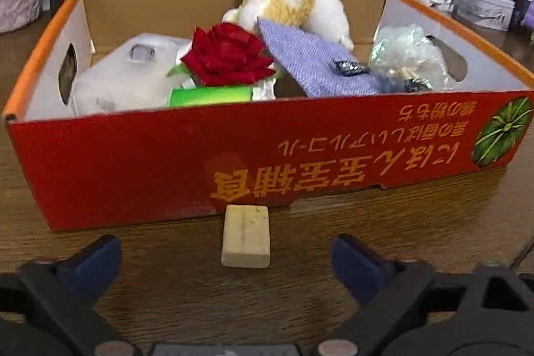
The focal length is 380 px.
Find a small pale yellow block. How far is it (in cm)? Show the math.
Location: (245, 226)
Endpoints: (223, 235), (269, 237)
Span in the image = sqrt((269 - 223)^2 + (237 - 235)^2) = 46 px
Real span: about 2.2 cm
Depth = focal length * real span / span in the image = 380 * 2.2 / 46 = 18.2 cm
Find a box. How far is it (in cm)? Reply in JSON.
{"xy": [117, 168], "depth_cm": 16.4}
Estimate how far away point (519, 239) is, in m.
0.19
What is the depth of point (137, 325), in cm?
14.8
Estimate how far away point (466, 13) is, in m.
0.60
